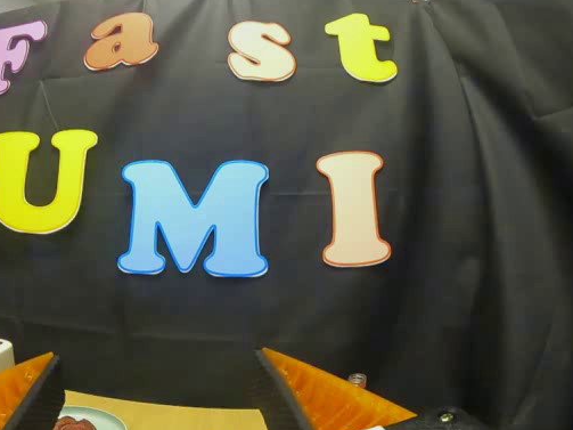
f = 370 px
<question>For this image, determine the depth of the spot at pixel (104, 88). Round it. Spell it out.</question>
<answer>Eighty-seven centimetres</answer>
<question>please estimate depth for the spot at pixel (111, 87)
Round it. Spell it out.</question>
<answer>Eighty-seven centimetres</answer>
<question>What is the distance between the camera and the spot at pixel (80, 413)? Round it. Spell it out.</question>
<answer>Fifty-five centimetres</answer>
<question>Give the depth of the spot at pixel (451, 307) relative to the camera. Round it. Spell it out.</question>
<answer>Seventy-seven centimetres</answer>
<question>what depth is the spot at pixel (183, 397) at
Round it. Spell it out.</question>
<answer>Seventy-seven centimetres</answer>
<question>I'm checking: the spot at pixel (417, 345) further than 130 centimetres from the camera? Reply YES or NO.</question>
<answer>NO</answer>
<question>Estimate depth: the spot at pixel (21, 261). Round it. Spell it out.</question>
<answer>Seventy-six centimetres</answer>
